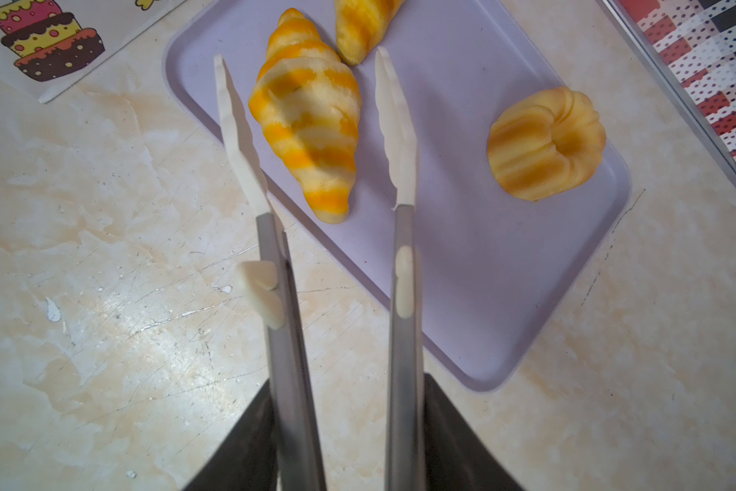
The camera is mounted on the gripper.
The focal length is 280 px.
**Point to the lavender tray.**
(482, 277)

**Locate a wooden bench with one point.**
I can't tell, because I don't see any wooden bench.

